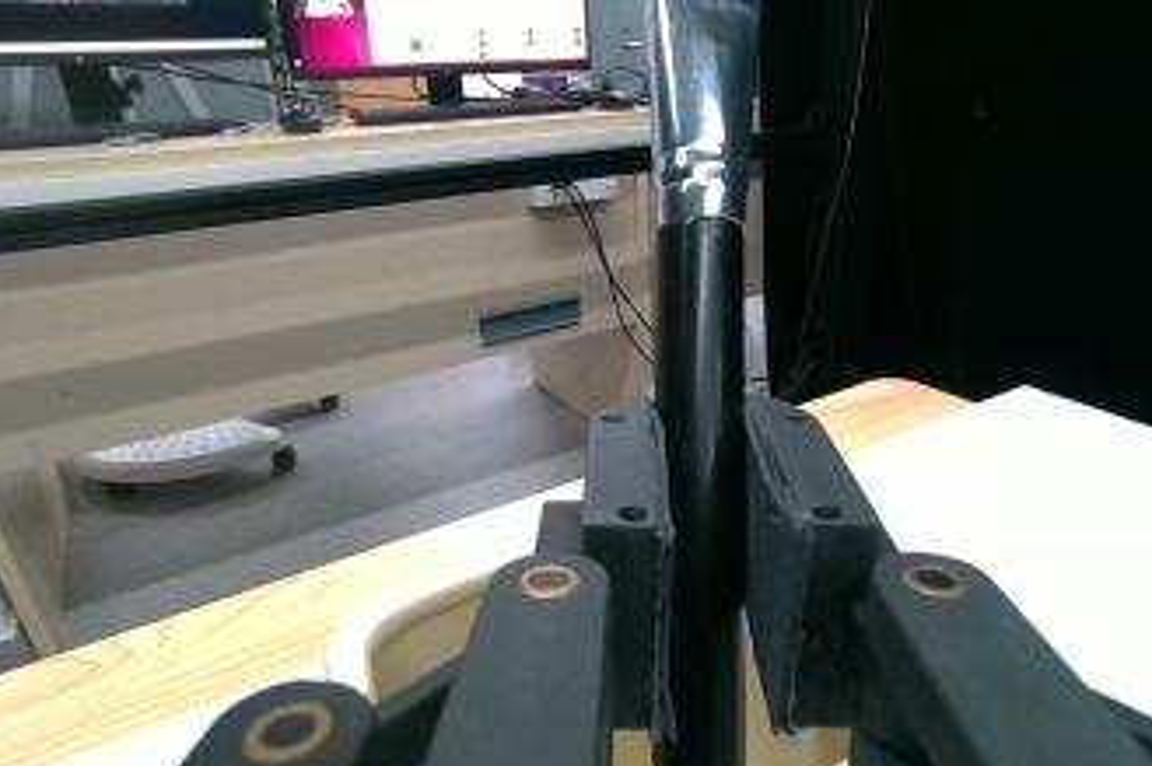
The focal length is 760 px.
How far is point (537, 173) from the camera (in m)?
1.020
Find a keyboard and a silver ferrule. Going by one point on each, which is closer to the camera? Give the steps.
Keyboard: pixel (8, 134), depth ≈ 114.4 cm
Silver ferrule: pixel (688, 75), depth ≈ 10.8 cm
Comparison: 10.8 < 114.4
Closer to the camera: silver ferrule
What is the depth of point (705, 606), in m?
0.096
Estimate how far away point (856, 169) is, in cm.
121.3
